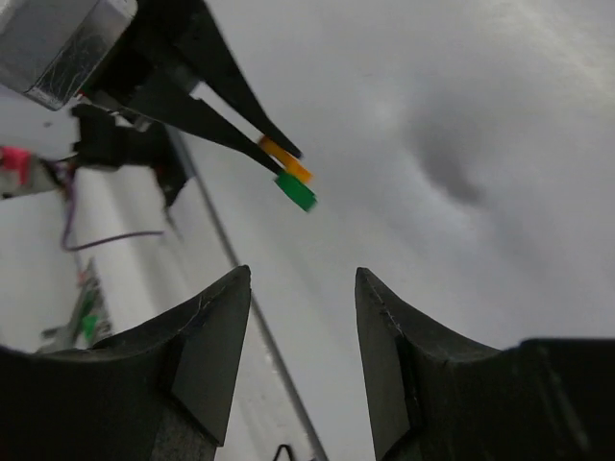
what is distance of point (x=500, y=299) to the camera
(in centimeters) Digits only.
26.7
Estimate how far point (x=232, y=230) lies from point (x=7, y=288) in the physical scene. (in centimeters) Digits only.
221.9
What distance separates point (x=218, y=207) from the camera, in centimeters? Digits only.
51.7
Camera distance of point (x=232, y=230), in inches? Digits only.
19.6
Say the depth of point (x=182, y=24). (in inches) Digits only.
6.0
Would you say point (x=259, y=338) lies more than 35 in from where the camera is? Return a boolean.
false
